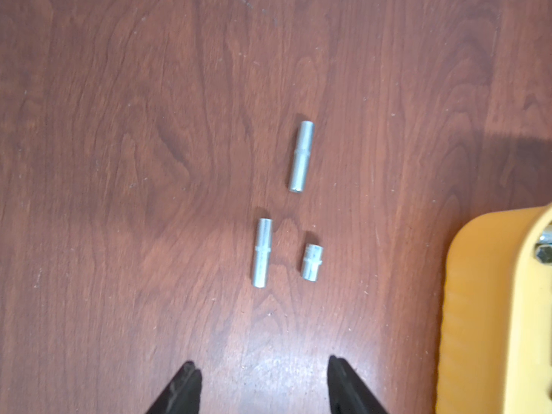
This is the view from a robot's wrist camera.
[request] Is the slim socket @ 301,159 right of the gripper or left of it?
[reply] Right.
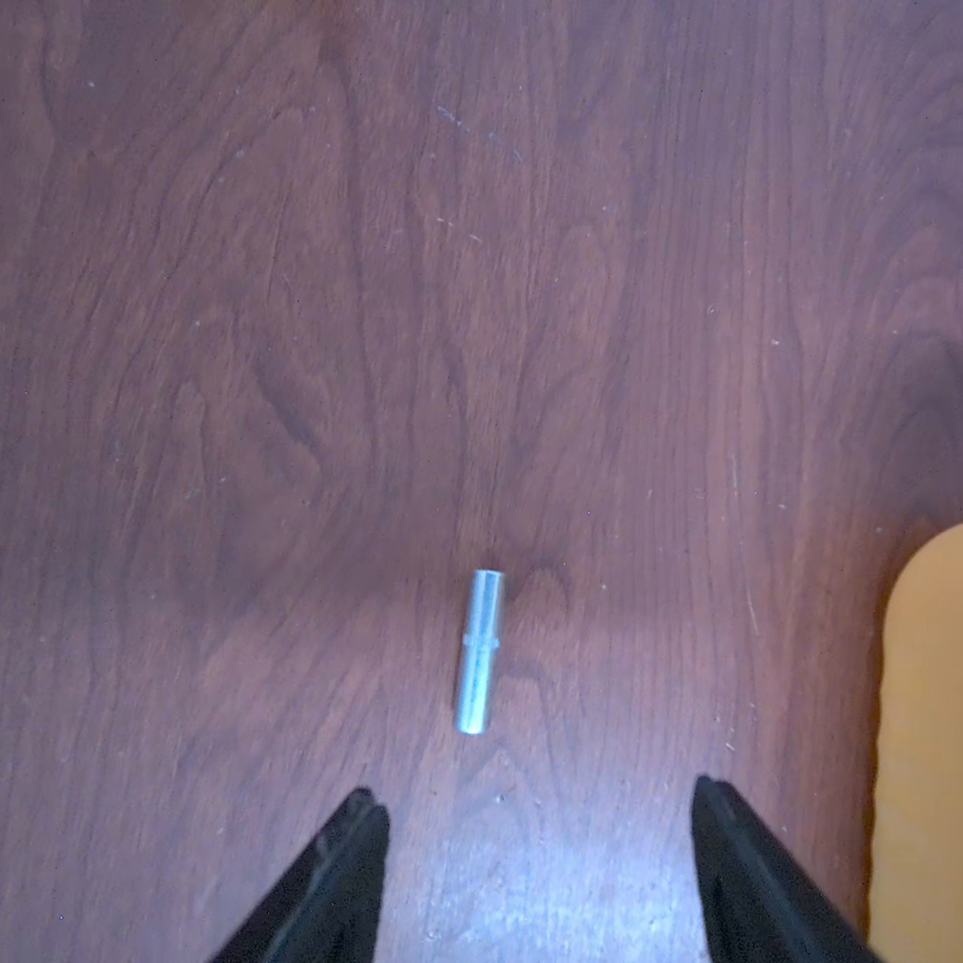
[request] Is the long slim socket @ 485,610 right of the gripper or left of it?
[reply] Left.
